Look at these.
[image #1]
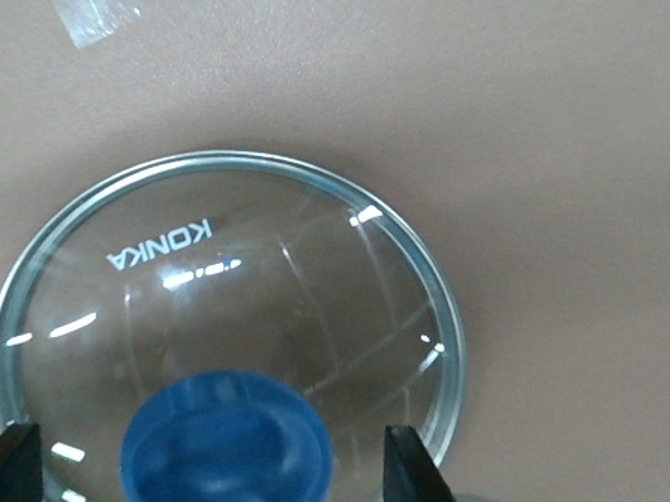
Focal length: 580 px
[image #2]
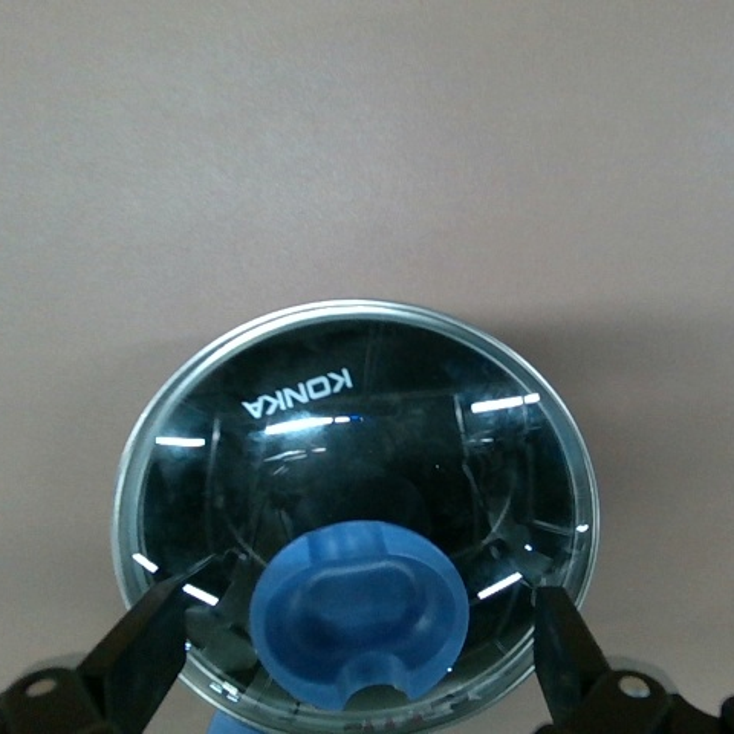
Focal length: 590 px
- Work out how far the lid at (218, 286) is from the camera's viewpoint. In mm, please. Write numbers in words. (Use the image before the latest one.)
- two hundred twelve millimetres
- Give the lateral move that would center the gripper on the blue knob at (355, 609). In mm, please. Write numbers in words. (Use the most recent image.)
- left: two millimetres
